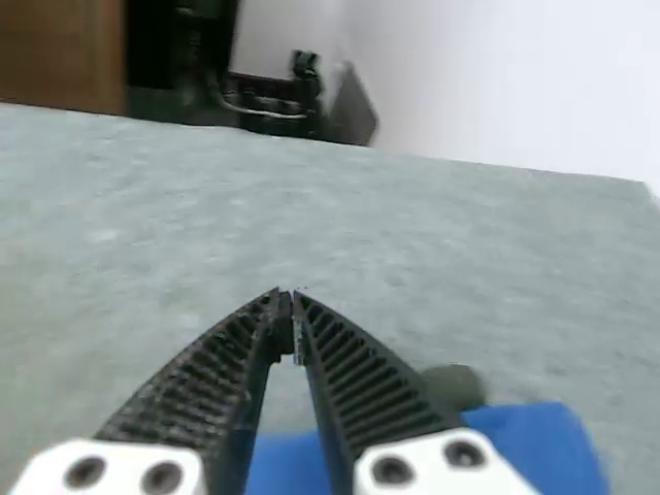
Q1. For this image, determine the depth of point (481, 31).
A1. ~647 mm

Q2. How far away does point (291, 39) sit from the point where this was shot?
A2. ~1201 mm

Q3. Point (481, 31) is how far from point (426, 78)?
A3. ~134 mm

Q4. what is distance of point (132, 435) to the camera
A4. ~82 mm

